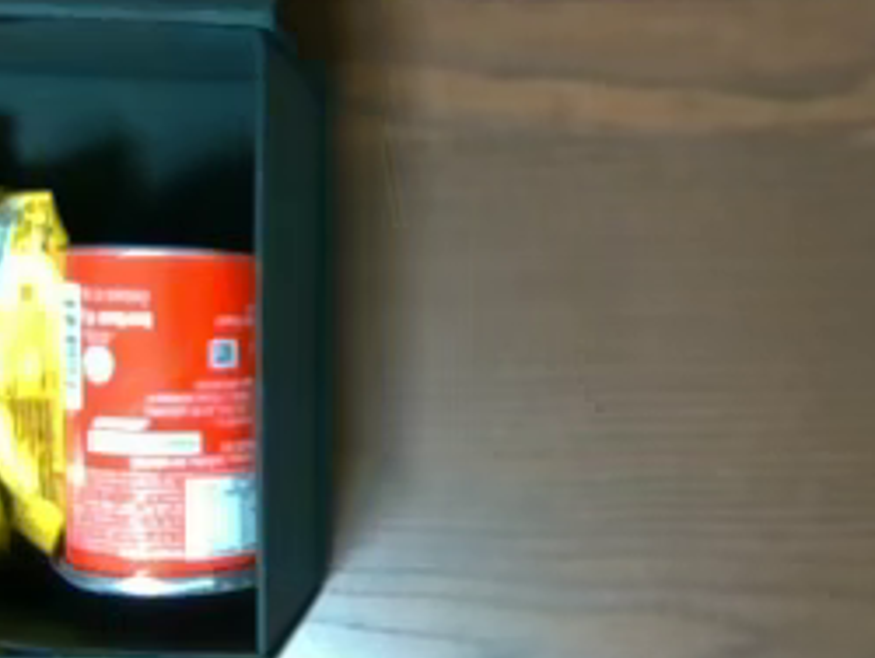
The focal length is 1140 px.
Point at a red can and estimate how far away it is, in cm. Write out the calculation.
Position in the image: (159, 327)
Edges: (161, 250), (161, 593)
Size in pixels = 593 − 250 = 343 px
True size ≈ 10.1 cm
Depth = focal length × true size ÷ size in pixels = 1140 × 10.1 ÷ 343 = 33.6 cm
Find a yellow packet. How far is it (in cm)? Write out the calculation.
Position in the image: (19, 369)
Edges: (22, 194), (22, 533)
Size in pixels = 533 − 194 = 339 px
True size ≈ 10.8 cm
Depth = focal length × true size ÷ size in pixels = 1140 × 10.8 ÷ 339 = 36.3 cm
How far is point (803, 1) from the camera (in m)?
0.390
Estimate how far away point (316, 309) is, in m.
0.385
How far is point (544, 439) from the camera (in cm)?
40.5
